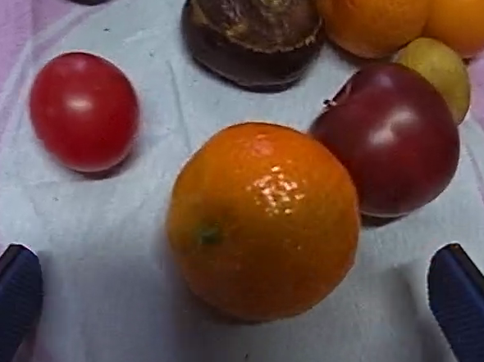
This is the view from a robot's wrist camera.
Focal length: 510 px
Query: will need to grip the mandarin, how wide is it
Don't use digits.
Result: Forty-one millimetres.
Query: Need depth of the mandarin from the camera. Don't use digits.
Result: Ninety-three millimetres.
